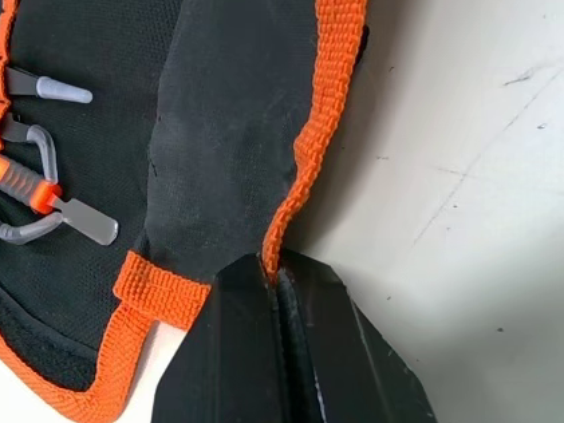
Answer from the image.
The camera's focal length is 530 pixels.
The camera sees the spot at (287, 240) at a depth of 0.100m.
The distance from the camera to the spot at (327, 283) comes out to 0.083m.
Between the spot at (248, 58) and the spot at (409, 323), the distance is 0.055m.
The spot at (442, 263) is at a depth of 0.085m.
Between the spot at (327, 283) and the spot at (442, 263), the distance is 0.018m.
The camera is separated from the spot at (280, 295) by 0.084m.
